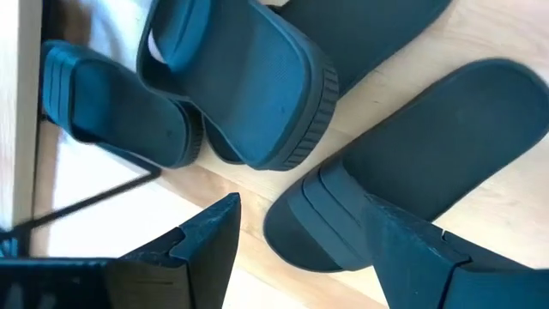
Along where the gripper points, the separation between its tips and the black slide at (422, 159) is 11.5cm.
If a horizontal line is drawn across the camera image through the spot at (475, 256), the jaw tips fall above it.
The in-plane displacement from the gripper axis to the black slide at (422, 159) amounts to 10.8cm to the right and 2.3cm down.
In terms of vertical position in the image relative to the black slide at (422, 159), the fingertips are further down.
